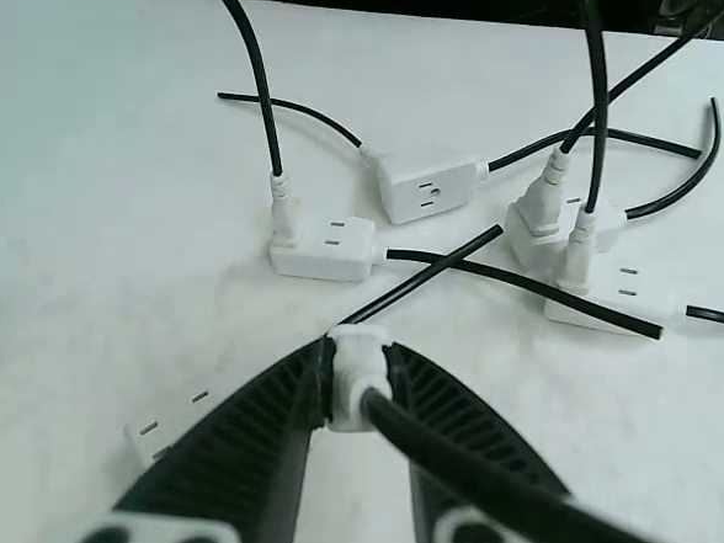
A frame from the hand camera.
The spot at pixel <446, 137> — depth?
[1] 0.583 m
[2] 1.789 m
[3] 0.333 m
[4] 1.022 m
3
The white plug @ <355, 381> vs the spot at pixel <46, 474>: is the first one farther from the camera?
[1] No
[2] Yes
1
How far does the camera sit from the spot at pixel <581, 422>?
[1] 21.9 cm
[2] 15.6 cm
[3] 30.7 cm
1
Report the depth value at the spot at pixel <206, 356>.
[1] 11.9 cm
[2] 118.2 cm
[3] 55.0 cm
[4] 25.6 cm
4
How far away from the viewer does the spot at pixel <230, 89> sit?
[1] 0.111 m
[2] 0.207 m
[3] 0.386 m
3
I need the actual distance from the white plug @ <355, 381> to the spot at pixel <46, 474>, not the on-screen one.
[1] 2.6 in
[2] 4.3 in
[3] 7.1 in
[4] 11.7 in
3
